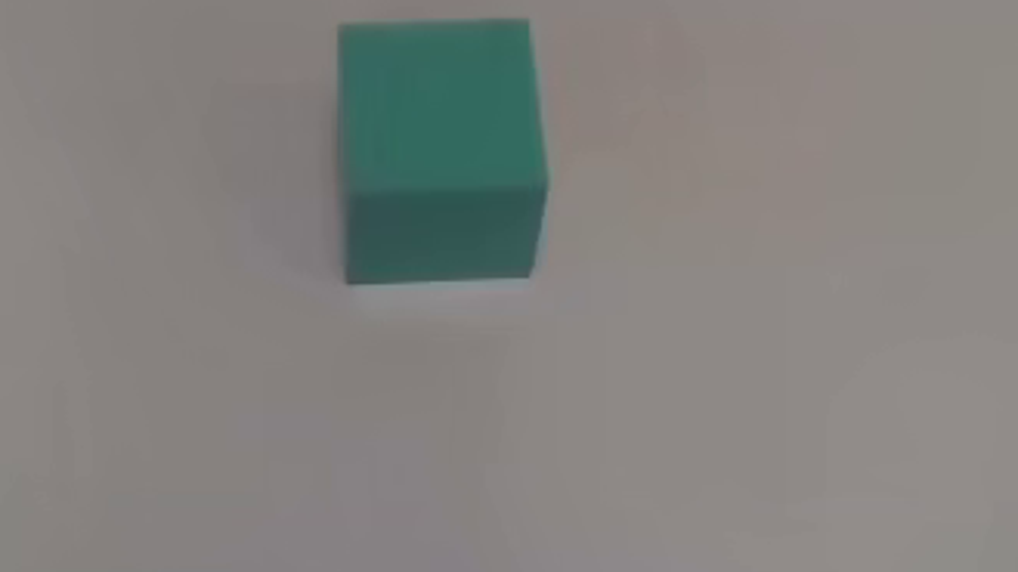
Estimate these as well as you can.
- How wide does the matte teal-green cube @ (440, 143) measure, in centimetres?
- Somewhere near 3.5 cm.
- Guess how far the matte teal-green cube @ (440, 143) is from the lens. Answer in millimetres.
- 332 mm, roughly.
